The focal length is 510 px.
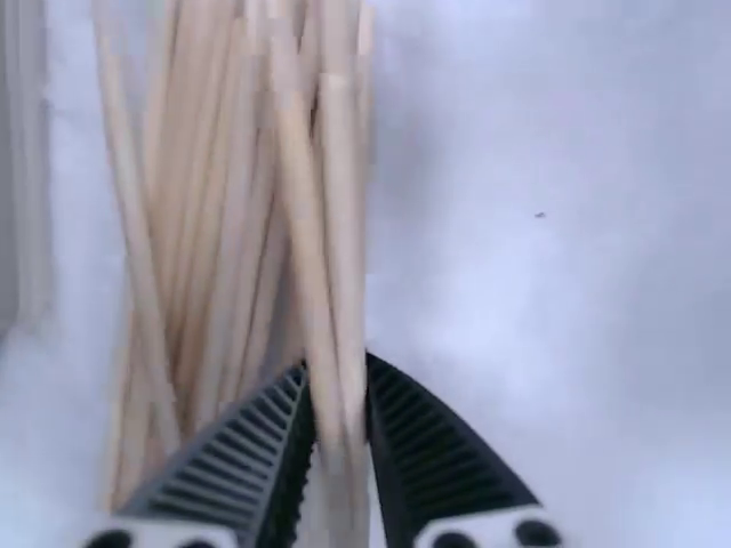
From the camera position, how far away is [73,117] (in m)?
0.130

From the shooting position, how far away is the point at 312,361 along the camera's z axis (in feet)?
0.436

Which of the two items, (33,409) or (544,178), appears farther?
(33,409)

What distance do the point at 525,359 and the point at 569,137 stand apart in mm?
60

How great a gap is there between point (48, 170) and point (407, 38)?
9.6cm

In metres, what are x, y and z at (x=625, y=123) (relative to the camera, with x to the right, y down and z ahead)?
(0.060, -0.035, 0.120)

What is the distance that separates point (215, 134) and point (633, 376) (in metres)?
0.132

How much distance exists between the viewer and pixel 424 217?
0.435 ft

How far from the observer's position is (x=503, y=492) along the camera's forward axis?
9.7 centimetres

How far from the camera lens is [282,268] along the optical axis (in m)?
0.144

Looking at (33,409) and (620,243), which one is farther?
(33,409)

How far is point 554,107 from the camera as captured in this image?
0.395ft

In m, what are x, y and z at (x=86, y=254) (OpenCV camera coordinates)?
(-0.077, -0.006, 0.144)

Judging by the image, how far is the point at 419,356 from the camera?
0.147 m

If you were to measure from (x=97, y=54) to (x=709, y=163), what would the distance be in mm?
148

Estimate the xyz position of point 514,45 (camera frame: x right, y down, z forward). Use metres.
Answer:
(0.033, -0.052, 0.116)

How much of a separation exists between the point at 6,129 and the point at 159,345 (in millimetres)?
67

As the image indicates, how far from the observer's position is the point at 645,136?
121 millimetres

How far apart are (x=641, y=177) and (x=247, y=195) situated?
99 millimetres

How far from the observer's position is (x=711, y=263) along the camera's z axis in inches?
5.13
